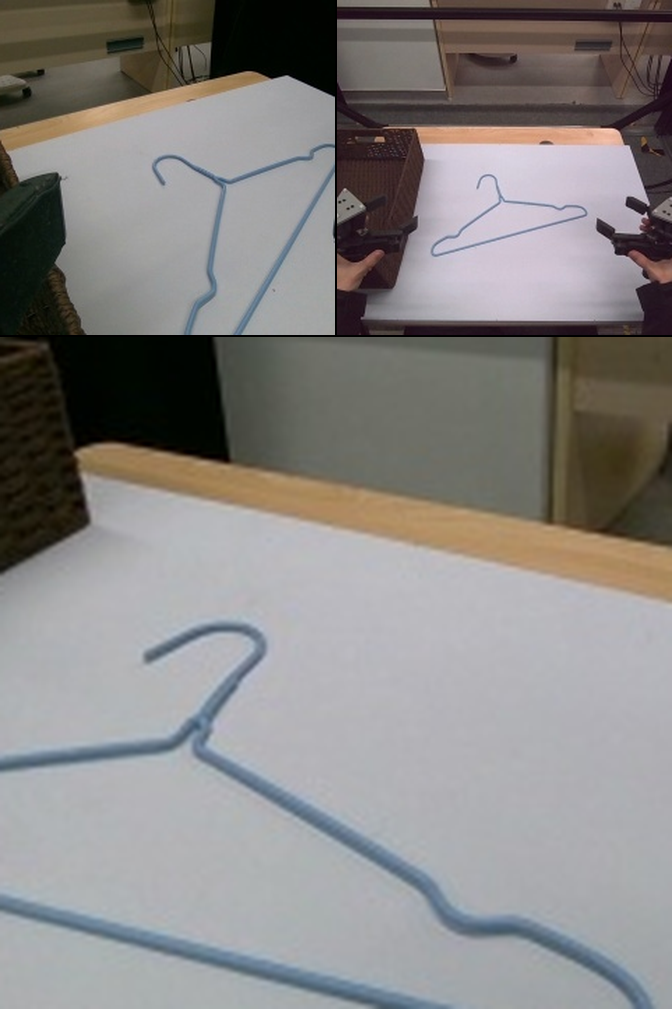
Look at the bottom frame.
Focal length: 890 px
The distance between the camera and the point at x=145, y=568 comes out to 539 mm.
The distance between the camera and the point at x=481, y=854 comes out to 321 mm.
The distance between the camera and the point at x=382, y=351 comes out to 1629 mm.
The distance between the camera and the point at x=272, y=880 comes out to 320 mm.
